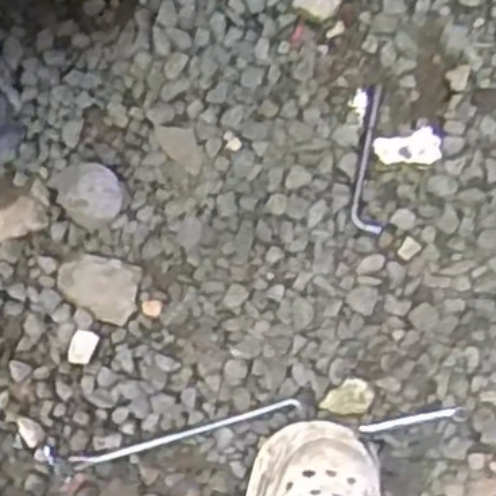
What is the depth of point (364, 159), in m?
0.914
